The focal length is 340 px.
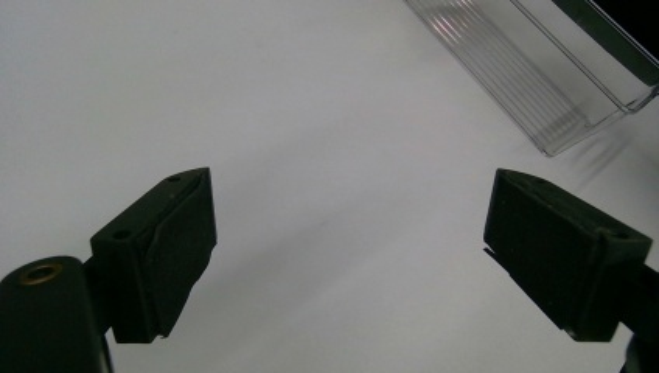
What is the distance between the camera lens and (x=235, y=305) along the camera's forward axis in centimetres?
19.1

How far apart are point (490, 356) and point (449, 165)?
14.2 centimetres

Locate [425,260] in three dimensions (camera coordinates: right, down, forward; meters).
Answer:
(0.067, 0.051, 0.235)

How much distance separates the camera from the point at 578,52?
0.413 metres

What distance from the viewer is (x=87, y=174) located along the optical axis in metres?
0.200

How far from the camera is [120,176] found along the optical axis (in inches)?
8.05

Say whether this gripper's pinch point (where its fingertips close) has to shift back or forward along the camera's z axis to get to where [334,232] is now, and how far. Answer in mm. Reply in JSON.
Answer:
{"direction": "forward", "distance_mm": 115}

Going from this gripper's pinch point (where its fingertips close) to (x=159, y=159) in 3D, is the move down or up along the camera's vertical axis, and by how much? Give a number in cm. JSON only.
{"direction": "up", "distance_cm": 2.0}

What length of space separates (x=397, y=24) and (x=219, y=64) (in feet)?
0.618

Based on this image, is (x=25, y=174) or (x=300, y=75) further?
(x=300, y=75)

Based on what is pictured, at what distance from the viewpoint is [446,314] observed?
22.2 centimetres

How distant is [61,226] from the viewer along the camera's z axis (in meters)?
0.185

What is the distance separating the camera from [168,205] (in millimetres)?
76

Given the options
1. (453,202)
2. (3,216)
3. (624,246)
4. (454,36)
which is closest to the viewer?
(624,246)

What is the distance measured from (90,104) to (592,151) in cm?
44.0

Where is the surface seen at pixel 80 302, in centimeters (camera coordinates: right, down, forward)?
(-4.2, 1.9, 5.6)

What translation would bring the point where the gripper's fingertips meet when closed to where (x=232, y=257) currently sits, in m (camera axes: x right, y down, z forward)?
(-0.068, 0.040, 0.090)

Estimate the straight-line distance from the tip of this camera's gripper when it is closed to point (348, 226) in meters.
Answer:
0.122

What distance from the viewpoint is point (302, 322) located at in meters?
0.197

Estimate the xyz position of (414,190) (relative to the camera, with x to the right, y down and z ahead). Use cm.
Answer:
(6.5, 0.3, 25.9)

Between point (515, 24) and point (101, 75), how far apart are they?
17.07 inches

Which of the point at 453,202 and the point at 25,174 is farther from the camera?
the point at 453,202

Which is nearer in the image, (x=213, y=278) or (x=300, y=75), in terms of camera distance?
(x=213, y=278)

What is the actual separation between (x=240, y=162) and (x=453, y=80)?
0.735 feet

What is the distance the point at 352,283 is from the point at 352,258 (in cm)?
1.6

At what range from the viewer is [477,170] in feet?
0.938

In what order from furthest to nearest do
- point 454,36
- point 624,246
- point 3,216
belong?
point 454,36, point 3,216, point 624,246
